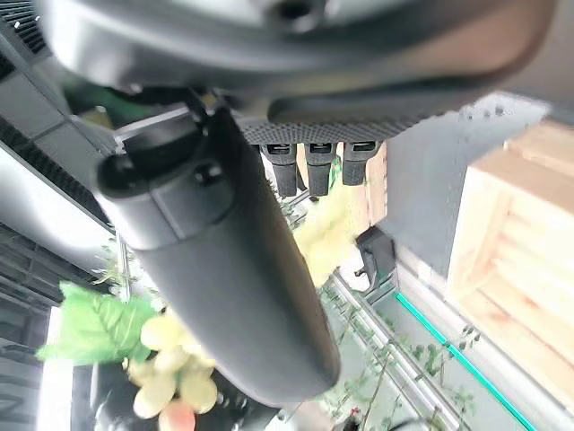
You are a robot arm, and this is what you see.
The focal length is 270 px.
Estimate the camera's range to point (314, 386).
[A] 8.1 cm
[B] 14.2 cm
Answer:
A
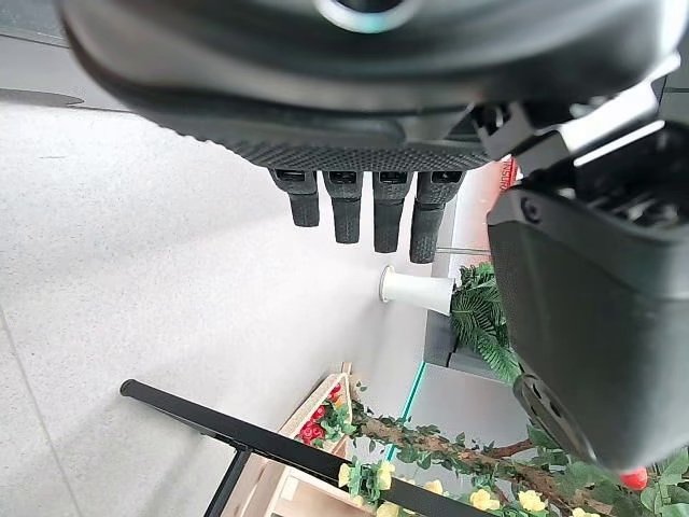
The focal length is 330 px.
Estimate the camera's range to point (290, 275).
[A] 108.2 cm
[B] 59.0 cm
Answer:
A
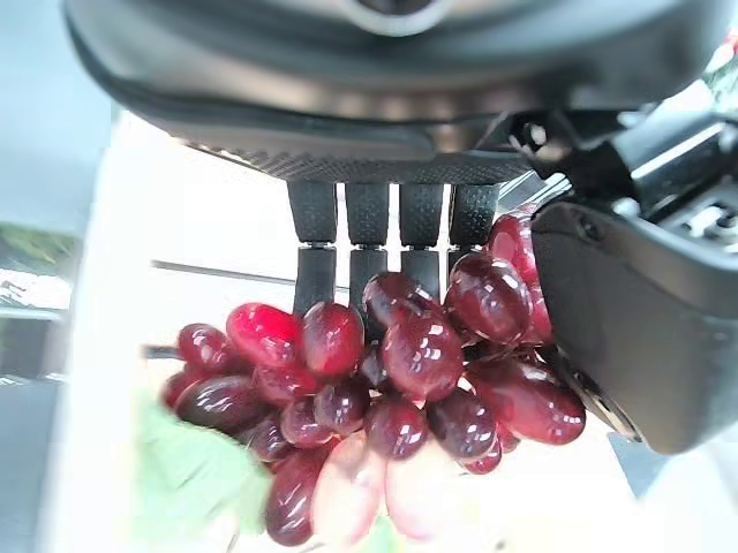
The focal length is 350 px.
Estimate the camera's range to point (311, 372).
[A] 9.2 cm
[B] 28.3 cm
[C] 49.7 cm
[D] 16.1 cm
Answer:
A
